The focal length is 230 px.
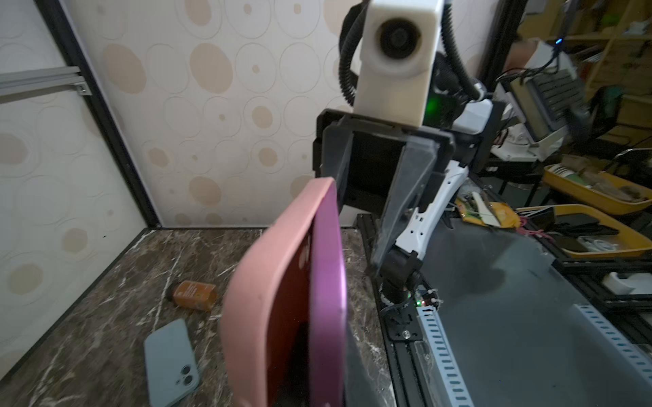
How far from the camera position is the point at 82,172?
0.59 metres

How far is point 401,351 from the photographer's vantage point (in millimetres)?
452

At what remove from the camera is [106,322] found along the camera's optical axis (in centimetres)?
50.3

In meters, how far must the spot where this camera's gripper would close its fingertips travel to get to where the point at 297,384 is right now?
0.03

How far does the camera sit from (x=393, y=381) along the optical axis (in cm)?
41.4

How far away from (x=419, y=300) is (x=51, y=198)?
88.5 centimetres

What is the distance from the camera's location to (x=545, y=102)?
0.59 m

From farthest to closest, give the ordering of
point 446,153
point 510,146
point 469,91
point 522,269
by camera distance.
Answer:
1. point 510,146
2. point 522,269
3. point 469,91
4. point 446,153

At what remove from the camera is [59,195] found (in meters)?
0.54

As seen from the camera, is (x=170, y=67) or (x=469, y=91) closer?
(x=469, y=91)

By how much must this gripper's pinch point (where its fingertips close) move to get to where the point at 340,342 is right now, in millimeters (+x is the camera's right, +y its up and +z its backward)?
(4, 25, 49)

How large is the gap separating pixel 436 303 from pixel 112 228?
907 millimetres

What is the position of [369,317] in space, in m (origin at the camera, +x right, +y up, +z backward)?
(0.105, -0.238, -0.509)

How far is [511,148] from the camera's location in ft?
3.70

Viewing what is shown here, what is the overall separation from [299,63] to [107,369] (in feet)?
2.39

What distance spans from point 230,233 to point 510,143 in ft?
4.48

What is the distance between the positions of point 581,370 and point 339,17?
2.723 ft

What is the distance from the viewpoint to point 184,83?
1.962 ft

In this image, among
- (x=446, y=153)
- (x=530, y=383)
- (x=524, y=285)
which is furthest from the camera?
(x=524, y=285)

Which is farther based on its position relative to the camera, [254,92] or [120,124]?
[120,124]

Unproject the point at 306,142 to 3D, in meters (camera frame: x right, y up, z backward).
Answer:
(-0.049, 0.170, -0.679)

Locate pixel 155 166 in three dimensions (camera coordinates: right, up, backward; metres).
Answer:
(-0.528, 0.109, -0.717)

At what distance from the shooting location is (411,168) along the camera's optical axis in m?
0.14

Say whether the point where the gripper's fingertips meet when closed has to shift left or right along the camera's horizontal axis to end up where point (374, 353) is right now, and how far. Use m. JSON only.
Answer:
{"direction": "right", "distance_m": 0.102}

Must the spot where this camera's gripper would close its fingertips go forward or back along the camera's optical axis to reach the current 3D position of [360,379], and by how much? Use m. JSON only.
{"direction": "back", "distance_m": 0.030}

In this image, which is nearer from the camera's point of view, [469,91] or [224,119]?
[469,91]

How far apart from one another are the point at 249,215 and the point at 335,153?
717mm
